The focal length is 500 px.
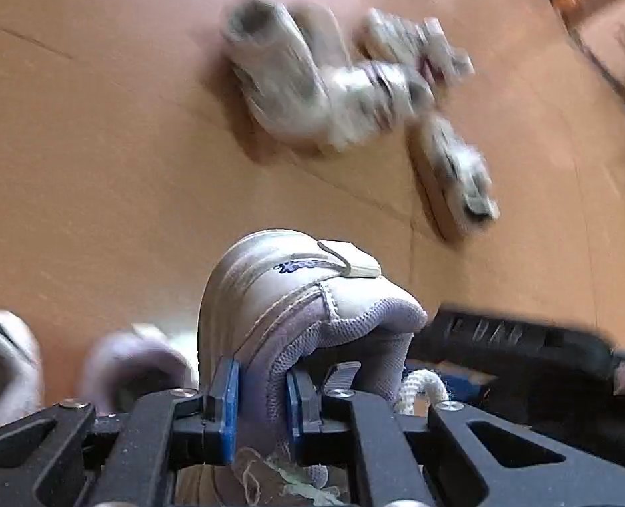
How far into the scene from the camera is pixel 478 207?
21.32 inches

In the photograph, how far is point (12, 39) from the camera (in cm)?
33.1

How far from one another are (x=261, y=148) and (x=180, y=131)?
0.260ft

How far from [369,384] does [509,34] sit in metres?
1.041

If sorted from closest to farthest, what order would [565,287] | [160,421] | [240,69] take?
[160,421], [240,69], [565,287]

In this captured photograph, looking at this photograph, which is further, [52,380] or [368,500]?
[52,380]

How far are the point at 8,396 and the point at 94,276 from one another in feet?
0.393

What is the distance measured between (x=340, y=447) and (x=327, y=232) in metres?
0.374

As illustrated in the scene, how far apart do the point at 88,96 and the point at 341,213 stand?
0.837ft

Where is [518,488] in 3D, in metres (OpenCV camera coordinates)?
(0.032, 0.035, 0.064)

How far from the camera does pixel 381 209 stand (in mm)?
518

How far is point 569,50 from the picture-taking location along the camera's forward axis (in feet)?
4.112

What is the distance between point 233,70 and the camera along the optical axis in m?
0.457

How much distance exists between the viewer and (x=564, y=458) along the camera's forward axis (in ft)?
0.235

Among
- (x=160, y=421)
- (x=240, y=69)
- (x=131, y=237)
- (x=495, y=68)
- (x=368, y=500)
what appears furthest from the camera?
(x=495, y=68)

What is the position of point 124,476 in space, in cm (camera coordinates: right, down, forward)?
(-2.7, 3.3, 6.5)

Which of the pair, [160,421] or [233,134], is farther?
[233,134]

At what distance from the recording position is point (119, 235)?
0.346 meters

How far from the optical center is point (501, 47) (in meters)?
0.892

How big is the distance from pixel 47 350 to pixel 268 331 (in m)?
0.235

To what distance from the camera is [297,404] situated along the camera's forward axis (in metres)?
0.108

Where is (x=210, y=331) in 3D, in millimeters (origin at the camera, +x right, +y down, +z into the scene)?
(-31, 24, 151)
